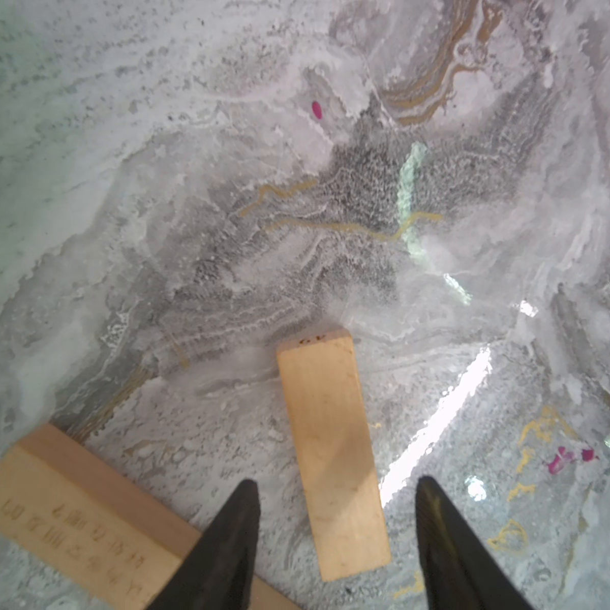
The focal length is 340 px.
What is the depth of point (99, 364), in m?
0.114
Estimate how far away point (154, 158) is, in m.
0.111
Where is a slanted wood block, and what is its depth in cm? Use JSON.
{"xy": [316, 363], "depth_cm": 10.7}
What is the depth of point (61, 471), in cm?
10.3
